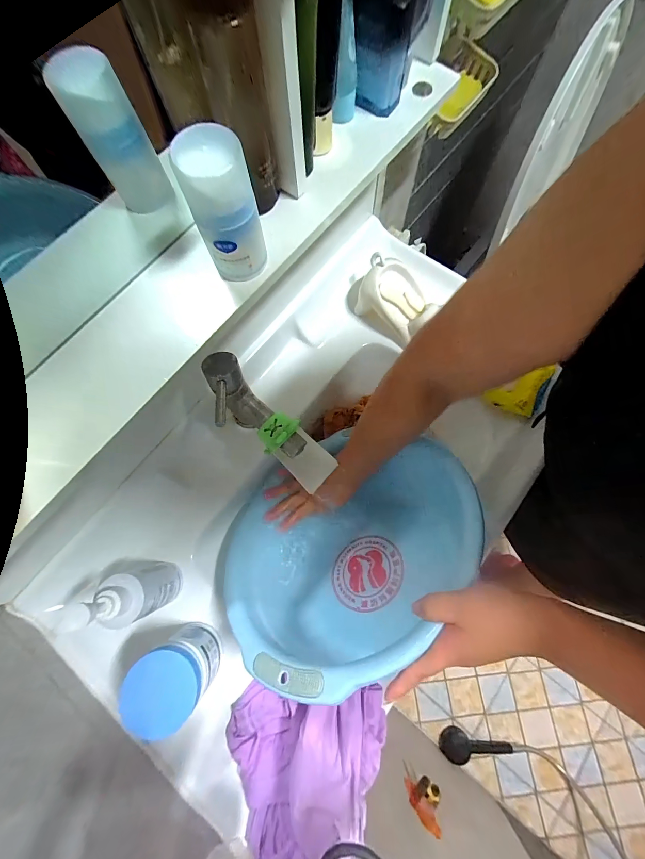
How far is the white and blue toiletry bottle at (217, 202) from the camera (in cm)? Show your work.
Opposite edges: (195, 124), (248, 281)
Real size ≈ 12.4 cm
Size in the image = √((248 − 195)² + (281 − 124)²) = 166 px
Focal length ≈ 320 px
Distance = focal length × real size ÷ size in the image = 320 × 12.4 ÷ 166 = 23.9 cm
